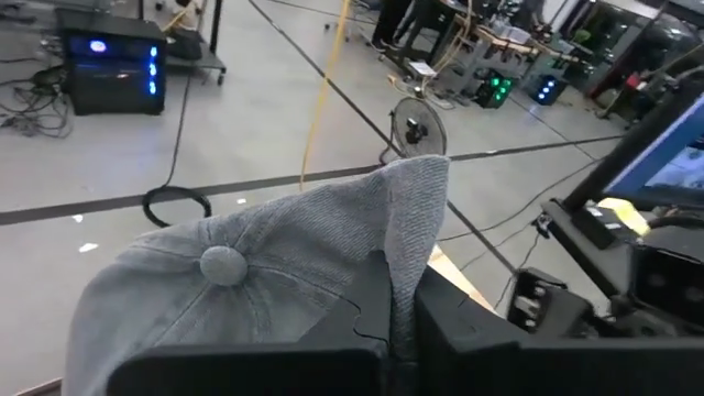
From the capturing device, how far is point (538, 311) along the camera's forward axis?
26.9 cm

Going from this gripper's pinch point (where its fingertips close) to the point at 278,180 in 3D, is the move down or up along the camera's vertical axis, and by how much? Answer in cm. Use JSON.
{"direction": "up", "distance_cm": 15.2}

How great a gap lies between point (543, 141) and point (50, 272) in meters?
5.28

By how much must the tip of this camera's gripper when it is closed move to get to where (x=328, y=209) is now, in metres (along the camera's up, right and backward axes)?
(0.016, -0.020, -0.017)

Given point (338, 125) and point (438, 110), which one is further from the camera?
point (438, 110)

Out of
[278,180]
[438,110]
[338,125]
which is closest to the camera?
[278,180]

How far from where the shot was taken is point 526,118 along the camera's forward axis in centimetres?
523.0

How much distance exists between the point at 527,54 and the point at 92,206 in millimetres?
5313

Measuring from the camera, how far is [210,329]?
0.13 m

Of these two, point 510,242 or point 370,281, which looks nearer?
point 370,281

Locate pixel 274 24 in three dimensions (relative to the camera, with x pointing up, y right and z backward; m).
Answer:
(2.176, -0.987, -4.349)

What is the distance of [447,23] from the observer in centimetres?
449.4

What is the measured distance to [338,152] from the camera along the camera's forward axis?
276.7 cm

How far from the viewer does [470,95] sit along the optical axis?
4.92 meters

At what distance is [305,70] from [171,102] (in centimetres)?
156.2

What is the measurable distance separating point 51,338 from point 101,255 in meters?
0.36

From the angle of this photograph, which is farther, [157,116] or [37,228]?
[157,116]

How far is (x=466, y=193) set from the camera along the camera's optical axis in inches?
120.13

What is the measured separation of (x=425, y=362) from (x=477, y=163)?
3.74 meters

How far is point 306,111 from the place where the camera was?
3.03 meters

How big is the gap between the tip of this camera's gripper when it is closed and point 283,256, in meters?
0.04

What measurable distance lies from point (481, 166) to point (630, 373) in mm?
3731

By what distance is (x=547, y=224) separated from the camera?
3.354ft

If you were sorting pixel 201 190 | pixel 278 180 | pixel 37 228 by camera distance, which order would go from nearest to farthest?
pixel 37 228 < pixel 201 190 < pixel 278 180

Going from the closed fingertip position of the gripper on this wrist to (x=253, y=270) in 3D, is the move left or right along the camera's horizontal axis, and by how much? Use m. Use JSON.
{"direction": "left", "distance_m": 0.049}

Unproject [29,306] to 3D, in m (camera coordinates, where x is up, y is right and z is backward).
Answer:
(-0.365, -1.140, -1.235)

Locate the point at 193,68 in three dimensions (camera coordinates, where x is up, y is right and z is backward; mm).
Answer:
(1058, -1284, -2809)
